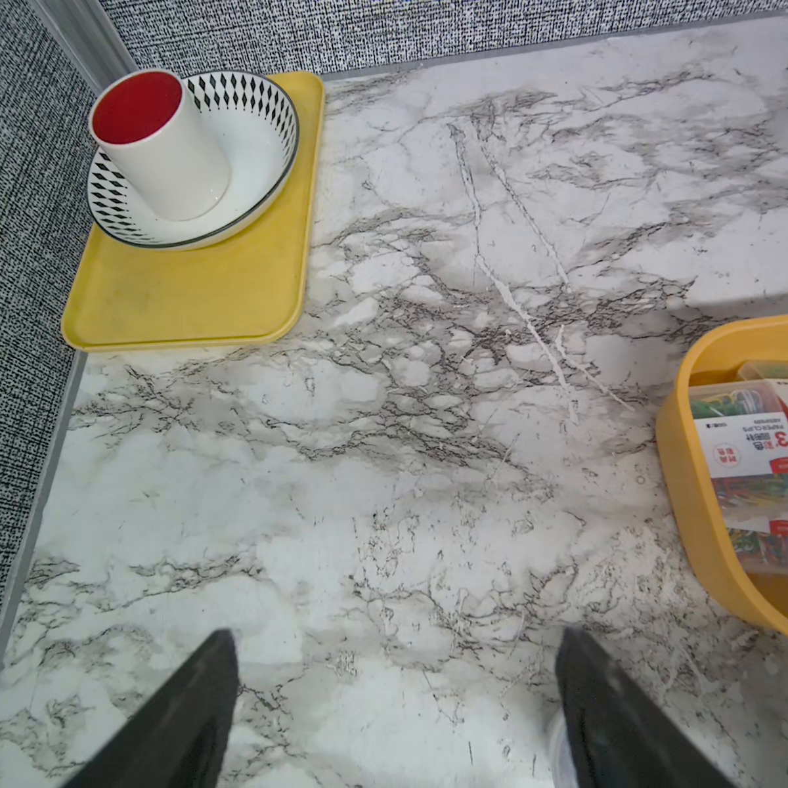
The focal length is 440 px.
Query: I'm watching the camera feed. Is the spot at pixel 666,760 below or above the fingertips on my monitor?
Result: Below
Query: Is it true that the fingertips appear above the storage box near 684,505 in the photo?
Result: No
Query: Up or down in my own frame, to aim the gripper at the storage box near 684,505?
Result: Down
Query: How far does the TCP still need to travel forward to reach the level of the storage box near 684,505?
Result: 13.8 centimetres
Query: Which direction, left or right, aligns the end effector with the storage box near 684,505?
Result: Right
